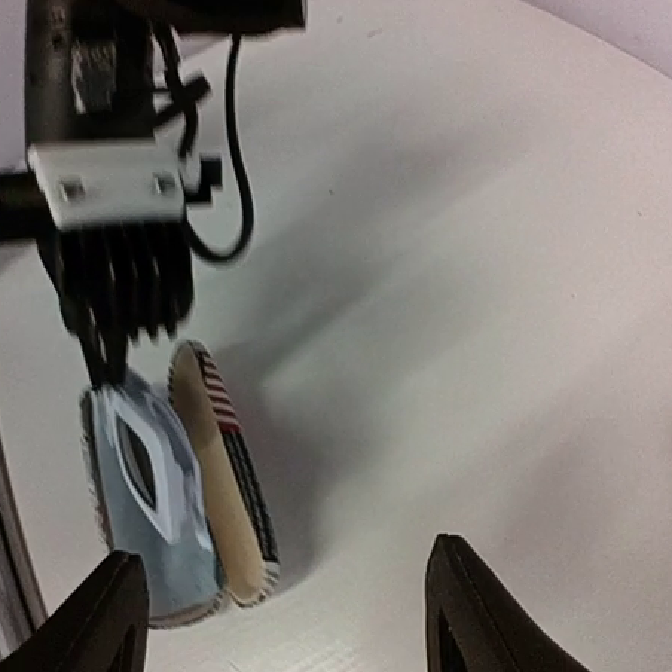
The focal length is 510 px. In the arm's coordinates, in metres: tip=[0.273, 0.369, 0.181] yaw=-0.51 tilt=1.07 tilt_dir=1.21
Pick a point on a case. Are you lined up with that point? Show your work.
Case: pixel (235, 479)
Spot straight below the gripper: (370, 597)
Gap right in the picture: about -0.057 m
Gap up in the picture: about 0.060 m
Picture right, in the arm's axes = (cos(yaw), sin(yaw)) = (cos(-0.51), sin(-0.51)) = (0.873, -0.488)
Picture up, in the arm's axes = (-sin(yaw), cos(yaw)) = (0.488, 0.873)
Move = gap right * picture right + gap up * picture up = -0.057 * (0.873, -0.488) + 0.060 * (0.488, 0.873) = (-0.020, 0.080) m
Goal = tip + move = (0.273, 0.369) + (-0.020, 0.080) = (0.253, 0.449) m
Distance to move = sqrt((-0.020)^2 + 0.080^2) = 0.082 m
Lined up (within 0.02 m)? 0.082 >= 0.02, so no
